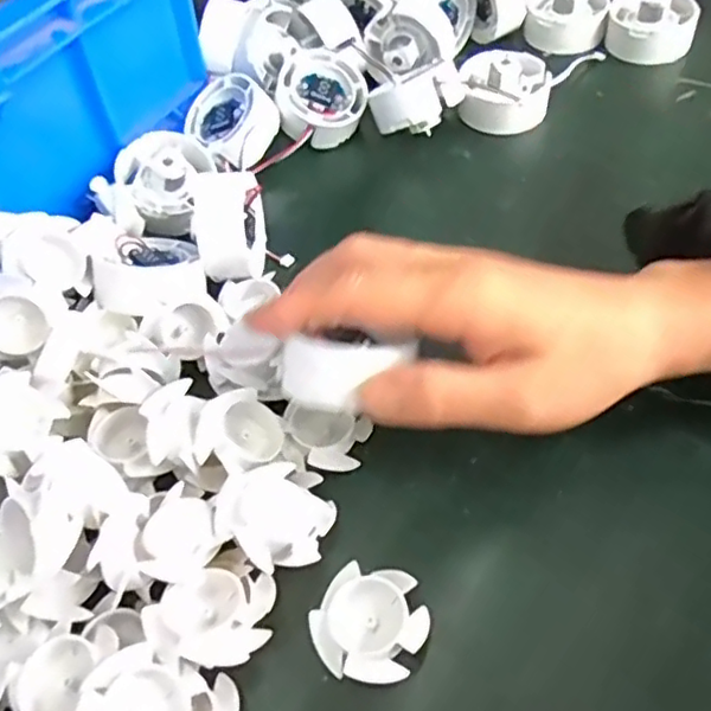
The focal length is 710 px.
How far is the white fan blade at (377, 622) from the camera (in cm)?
25.7
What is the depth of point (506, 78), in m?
0.42
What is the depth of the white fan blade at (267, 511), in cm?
27.4
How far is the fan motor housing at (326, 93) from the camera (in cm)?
44.3
